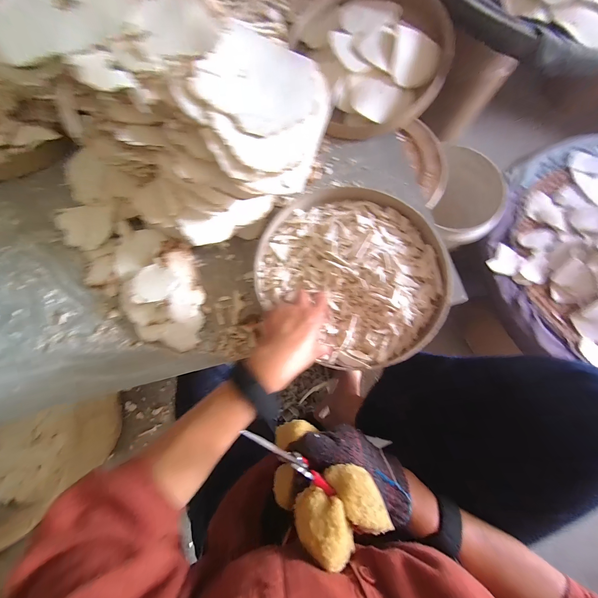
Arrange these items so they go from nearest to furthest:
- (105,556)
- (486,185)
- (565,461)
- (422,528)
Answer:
(105,556) < (422,528) < (565,461) < (486,185)

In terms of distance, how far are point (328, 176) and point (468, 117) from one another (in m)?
0.954

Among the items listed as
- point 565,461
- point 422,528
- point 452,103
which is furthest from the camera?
point 452,103

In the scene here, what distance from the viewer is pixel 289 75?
321 mm

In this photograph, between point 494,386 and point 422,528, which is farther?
point 494,386

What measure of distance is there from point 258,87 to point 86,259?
407 millimetres

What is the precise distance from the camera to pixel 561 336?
0.627 meters

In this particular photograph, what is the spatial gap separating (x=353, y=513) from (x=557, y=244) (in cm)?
84.6

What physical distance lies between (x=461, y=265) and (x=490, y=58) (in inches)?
28.11

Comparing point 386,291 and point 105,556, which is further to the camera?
point 386,291

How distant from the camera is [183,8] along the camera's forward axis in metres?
0.275

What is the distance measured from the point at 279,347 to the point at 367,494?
0.525 ft

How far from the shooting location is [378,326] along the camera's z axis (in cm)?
39.7

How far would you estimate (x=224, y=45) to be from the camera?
0.305 metres

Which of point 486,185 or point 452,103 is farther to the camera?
point 452,103

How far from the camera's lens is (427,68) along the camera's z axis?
0.460m

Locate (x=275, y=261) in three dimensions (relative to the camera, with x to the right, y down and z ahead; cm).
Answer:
(-4.1, -6.5, 43.7)

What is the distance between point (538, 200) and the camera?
714 millimetres

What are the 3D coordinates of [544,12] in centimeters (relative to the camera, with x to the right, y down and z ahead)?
(53.4, -62.1, 54.7)

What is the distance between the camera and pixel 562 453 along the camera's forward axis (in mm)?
289

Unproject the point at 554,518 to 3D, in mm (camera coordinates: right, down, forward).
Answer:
(299, 257, 295)

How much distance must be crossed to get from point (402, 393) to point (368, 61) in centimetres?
61.5

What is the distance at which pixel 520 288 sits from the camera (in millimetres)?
659
